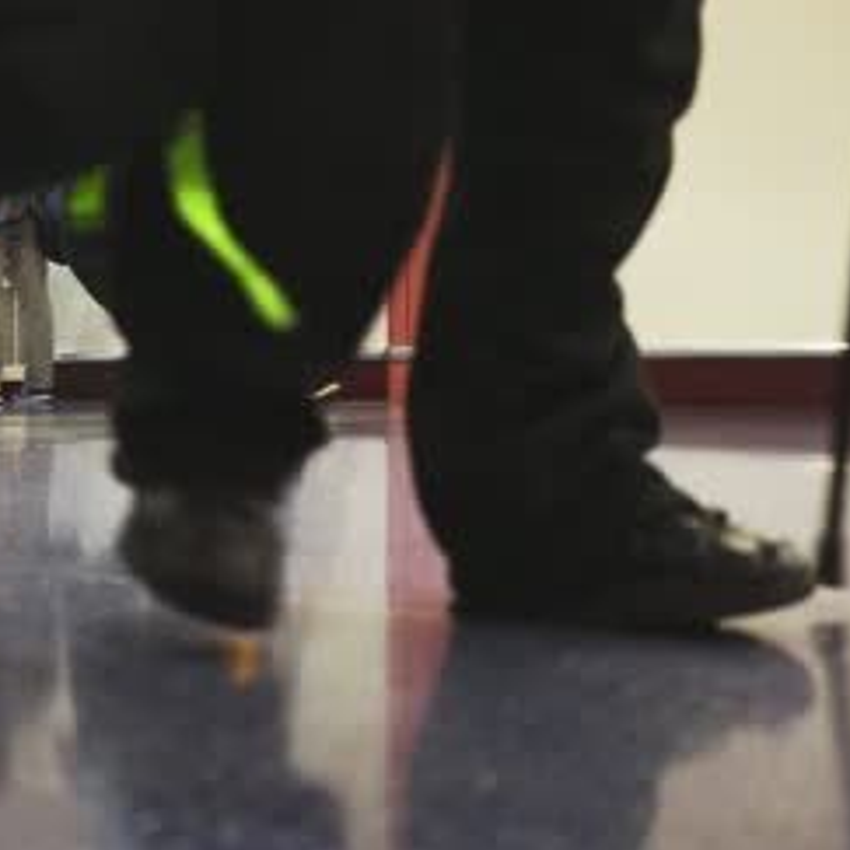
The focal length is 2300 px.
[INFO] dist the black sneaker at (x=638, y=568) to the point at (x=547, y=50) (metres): 0.41
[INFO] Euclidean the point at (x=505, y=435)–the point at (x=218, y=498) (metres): 0.30
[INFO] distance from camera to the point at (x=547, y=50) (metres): 1.78
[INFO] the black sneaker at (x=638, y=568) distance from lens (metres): 1.82
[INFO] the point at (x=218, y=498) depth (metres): 1.64
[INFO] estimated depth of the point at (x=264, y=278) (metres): 1.62
